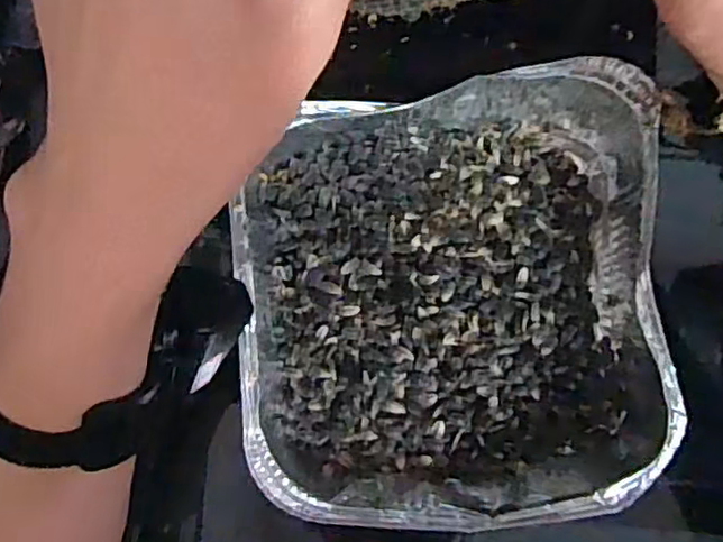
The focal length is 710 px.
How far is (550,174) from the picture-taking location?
0.373 m

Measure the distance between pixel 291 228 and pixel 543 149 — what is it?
0.441ft

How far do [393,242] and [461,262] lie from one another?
36 millimetres

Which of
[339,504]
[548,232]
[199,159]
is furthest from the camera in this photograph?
[548,232]

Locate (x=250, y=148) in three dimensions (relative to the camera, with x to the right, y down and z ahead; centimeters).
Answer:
(-3.1, -3.4, 19.7)

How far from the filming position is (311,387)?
13.69 inches

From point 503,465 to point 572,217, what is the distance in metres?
0.128

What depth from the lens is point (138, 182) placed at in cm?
18.2

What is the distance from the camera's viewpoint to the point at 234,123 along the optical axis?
0.187 metres

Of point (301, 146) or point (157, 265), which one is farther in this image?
point (301, 146)

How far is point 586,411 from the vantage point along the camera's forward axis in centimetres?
35.5

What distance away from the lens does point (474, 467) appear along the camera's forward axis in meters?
0.351

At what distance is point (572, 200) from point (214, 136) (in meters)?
0.233

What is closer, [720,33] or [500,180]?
[720,33]

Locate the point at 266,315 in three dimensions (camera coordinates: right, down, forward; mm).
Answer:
(-47, 22, 345)

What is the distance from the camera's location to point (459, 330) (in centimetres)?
36.3

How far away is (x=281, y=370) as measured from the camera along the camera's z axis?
0.350 metres

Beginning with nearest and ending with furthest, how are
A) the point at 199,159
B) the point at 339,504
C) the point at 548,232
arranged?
1. the point at 199,159
2. the point at 339,504
3. the point at 548,232

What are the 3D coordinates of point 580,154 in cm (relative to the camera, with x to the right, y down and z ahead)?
(10.9, -5.8, 37.5)

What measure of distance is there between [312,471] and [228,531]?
0.704 feet

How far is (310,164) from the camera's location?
1.216ft

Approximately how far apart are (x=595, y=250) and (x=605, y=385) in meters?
0.066
